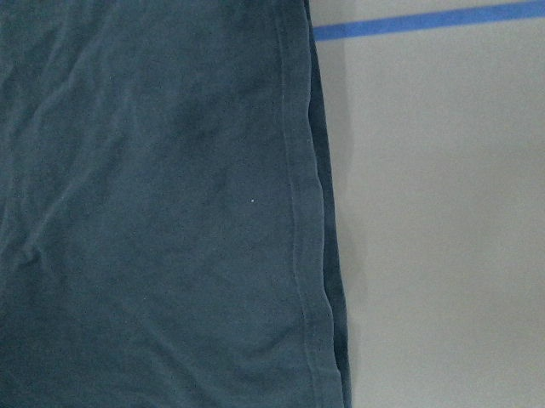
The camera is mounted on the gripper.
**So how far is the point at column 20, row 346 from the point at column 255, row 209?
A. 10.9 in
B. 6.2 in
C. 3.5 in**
A.

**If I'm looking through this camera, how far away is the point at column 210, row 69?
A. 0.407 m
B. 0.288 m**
B.

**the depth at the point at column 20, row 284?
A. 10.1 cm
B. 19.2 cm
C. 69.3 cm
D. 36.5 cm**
D.

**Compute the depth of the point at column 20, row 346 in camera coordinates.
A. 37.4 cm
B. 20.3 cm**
A.

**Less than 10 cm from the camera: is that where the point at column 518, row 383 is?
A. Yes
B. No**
B.

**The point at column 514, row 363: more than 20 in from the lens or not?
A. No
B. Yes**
A.

